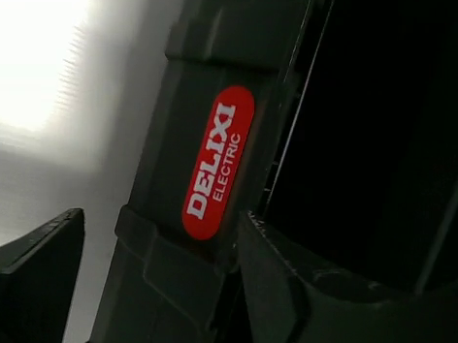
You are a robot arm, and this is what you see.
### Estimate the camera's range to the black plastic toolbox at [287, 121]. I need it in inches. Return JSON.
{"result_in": 6.5}

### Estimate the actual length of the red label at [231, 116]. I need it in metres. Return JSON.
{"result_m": 0.080}

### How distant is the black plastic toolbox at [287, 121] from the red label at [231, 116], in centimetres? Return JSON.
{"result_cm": 3.4}

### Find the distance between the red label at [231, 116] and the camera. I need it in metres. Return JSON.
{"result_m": 0.191}

